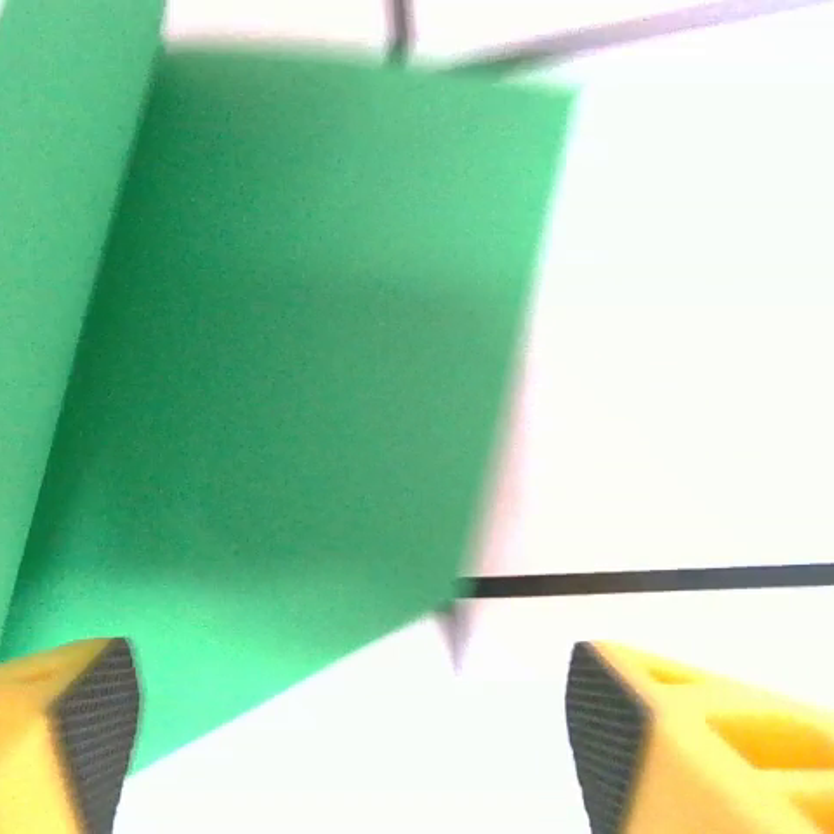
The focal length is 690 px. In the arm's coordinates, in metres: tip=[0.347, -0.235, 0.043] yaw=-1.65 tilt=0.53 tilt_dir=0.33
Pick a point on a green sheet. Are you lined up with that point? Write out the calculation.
Green sheet: at (296, 238)
Going straight down, the gripper lands at: (398, 601)
Offset right in the image ~ -0.020 m
Offset up in the image ~ 0.072 m
Image right, in the arm's axes = (cos(yaw), sin(yaw)) = (cos(-1.65), sin(-1.65)) = (-0.079, -0.997)
Image up, in the arm's axes = (-sin(yaw), cos(yaw)) = (0.997, -0.079)
Move = offset right * image right + offset up * image up = -0.020 * (-0.079, -0.997) + 0.072 * (0.997, -0.079) = (0.073, 0.014) m
New position = tip + move = (0.347, -0.235) + (0.073, 0.014) = (0.420, -0.221) m
Distance to move = sqrt(0.073**2 + 0.014**2) = 0.074 m
Lined up (within 0.02 m)? 0.074 >= 0.02, so no
